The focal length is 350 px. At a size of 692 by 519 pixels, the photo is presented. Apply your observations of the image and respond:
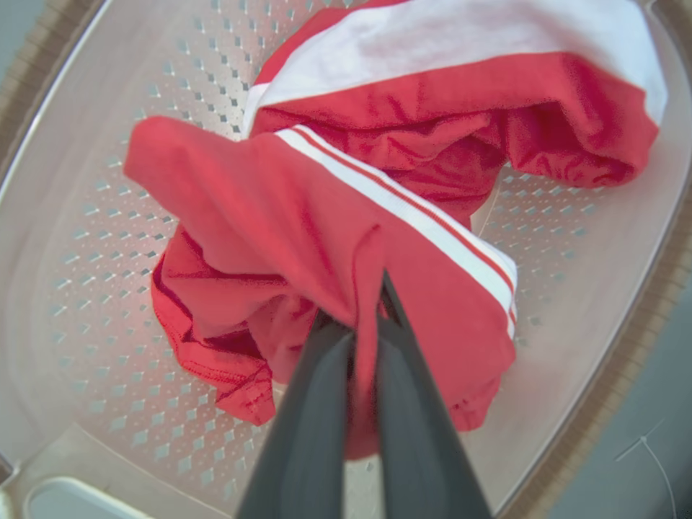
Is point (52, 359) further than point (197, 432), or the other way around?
point (197, 432)

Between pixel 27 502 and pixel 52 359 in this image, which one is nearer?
pixel 27 502

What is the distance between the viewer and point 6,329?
0.151 metres

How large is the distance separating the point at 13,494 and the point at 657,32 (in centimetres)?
29.8

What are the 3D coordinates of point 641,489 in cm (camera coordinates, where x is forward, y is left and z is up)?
(28.8, -26.2, -20.5)

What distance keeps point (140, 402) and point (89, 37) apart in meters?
0.173

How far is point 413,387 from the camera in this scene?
6.6 centimetres

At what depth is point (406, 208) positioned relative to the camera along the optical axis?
5.12 inches

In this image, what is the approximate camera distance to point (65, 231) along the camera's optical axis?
0.536 ft

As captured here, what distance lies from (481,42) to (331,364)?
0.151m

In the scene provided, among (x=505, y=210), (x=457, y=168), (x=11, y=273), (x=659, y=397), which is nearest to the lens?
(x=11, y=273)

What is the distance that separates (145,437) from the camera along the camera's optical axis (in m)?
0.179

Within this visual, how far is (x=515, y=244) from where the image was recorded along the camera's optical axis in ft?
0.690

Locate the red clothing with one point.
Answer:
[284, 231]

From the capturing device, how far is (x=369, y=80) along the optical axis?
17.7 cm

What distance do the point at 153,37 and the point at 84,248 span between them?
0.344 feet

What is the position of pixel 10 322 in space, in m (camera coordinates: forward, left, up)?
(0.152, 0.142, -0.027)

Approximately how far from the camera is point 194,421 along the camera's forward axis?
0.204 meters
